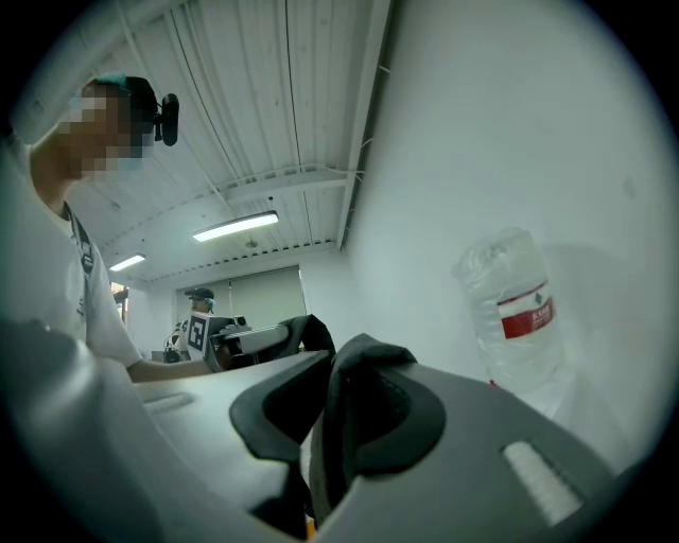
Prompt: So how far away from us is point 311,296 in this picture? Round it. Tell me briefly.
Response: In this image, the depth of point 311,296 is roughly 11 ft.

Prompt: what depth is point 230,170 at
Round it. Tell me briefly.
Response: Measured from the camera, point 230,170 is 5 ft away.

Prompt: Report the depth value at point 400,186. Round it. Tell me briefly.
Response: Seen from the camera, point 400,186 lies at a depth of 4 ft.

